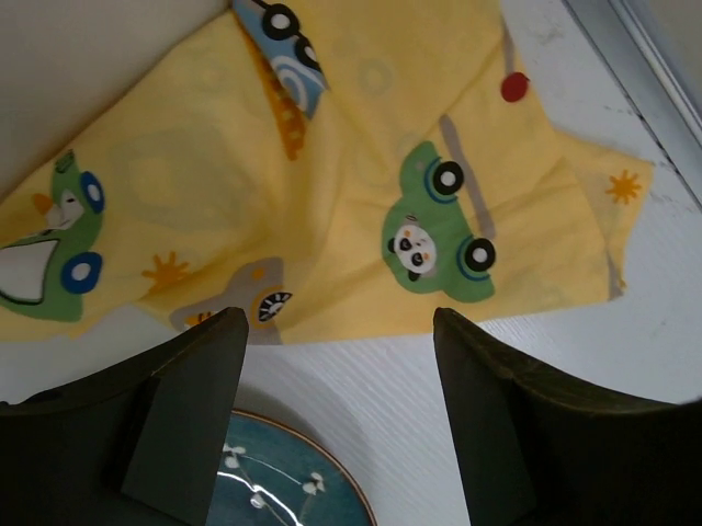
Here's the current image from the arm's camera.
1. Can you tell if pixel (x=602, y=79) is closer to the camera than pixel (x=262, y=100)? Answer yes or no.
No.
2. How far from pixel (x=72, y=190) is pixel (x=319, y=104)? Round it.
12 centimeters.
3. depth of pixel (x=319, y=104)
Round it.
21 centimeters.
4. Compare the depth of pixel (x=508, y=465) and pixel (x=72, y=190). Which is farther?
Pixel (x=72, y=190).
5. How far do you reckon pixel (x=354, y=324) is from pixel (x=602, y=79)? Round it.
21 centimeters.
